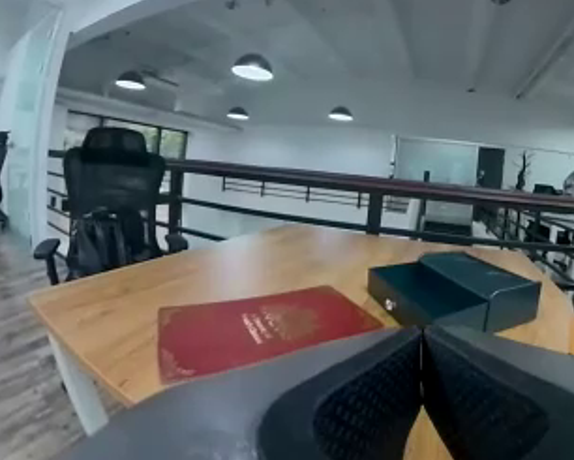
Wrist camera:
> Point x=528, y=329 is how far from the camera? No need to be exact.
Around 0.4 m.
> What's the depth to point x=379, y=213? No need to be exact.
Around 1.2 m.
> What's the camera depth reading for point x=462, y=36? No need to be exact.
Around 3.1 m.
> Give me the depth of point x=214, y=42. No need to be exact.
Around 4.8 m.
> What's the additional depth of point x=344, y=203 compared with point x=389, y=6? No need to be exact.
Around 3.5 m.
